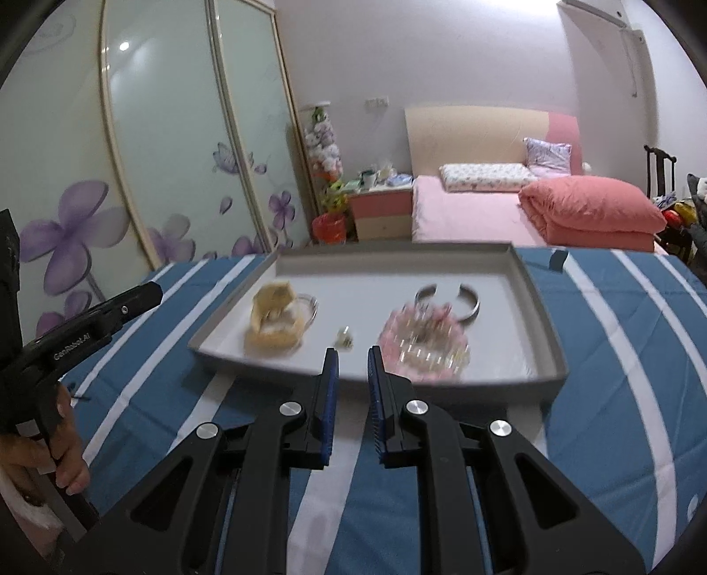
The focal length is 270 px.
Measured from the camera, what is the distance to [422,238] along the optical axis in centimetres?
112.2

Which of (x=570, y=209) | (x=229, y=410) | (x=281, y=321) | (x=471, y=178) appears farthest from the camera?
(x=471, y=178)

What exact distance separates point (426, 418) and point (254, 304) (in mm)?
250

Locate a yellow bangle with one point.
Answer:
(274, 318)

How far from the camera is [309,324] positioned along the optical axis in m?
0.282

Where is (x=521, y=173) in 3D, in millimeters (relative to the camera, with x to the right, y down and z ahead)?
(1128, -761, 1455)

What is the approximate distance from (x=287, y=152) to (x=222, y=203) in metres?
0.862

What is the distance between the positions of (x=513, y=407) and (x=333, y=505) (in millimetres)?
140

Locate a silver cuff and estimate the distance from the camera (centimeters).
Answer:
[469, 300], 26.5 centimeters

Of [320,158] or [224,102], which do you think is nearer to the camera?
[224,102]

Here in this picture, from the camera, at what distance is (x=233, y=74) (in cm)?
115.6

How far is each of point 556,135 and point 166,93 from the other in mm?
2530

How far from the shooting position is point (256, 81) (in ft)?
4.540

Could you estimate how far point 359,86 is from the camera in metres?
1.706

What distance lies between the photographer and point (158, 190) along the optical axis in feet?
2.840

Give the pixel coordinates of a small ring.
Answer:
[345,338]

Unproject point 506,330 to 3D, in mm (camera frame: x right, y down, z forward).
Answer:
(142, 40, 222)

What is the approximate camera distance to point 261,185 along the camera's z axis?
1.576 meters

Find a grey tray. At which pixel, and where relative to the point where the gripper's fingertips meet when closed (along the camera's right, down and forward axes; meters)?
(544, 320), offset (0.160, -0.008, 0.059)

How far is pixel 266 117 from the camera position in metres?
1.562

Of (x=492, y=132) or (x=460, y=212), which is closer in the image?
(x=460, y=212)
